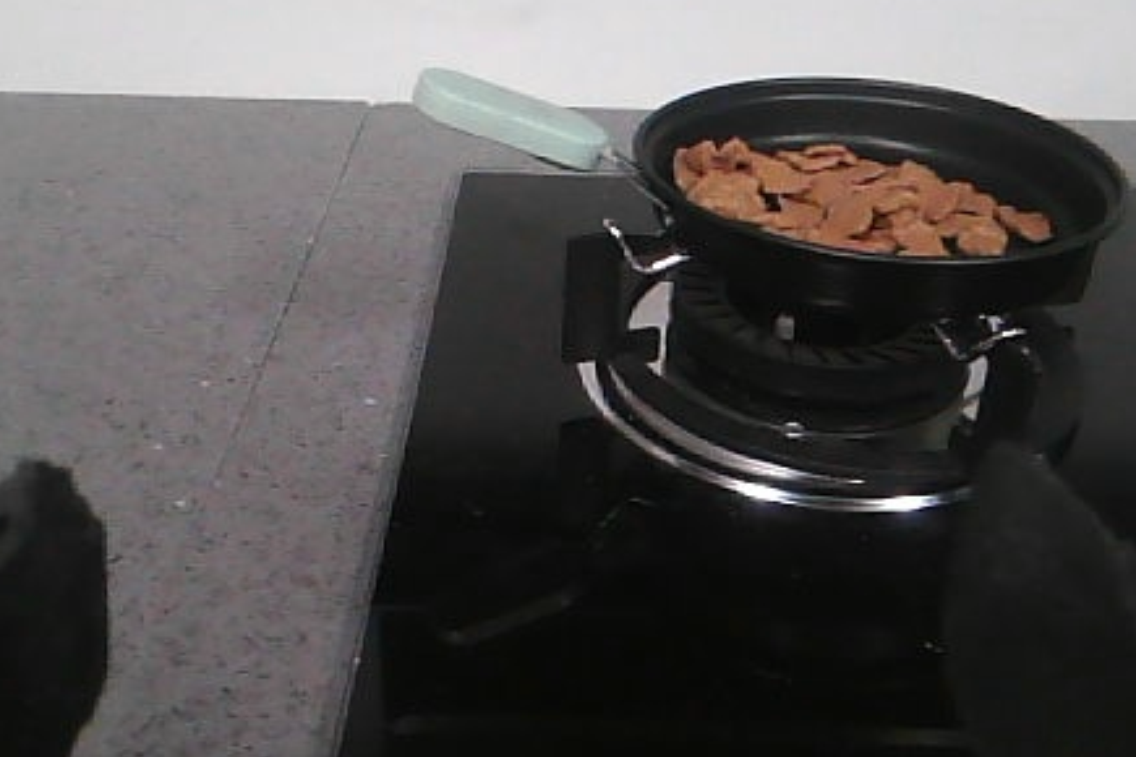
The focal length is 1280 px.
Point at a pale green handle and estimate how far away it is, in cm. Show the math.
Position in the image: (453, 97)
Edges: (417, 88), (605, 150)
Size in pixels = √((605 - 417)² + (150 - 88)²) = 198 px
Real size ≈ 6.3 cm
Depth = focal length × real size / size in pixels = 1280 × 6.3 / 198 = 40.7 cm
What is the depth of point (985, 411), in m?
0.410
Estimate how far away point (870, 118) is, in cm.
51.2
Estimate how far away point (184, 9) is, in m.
0.699
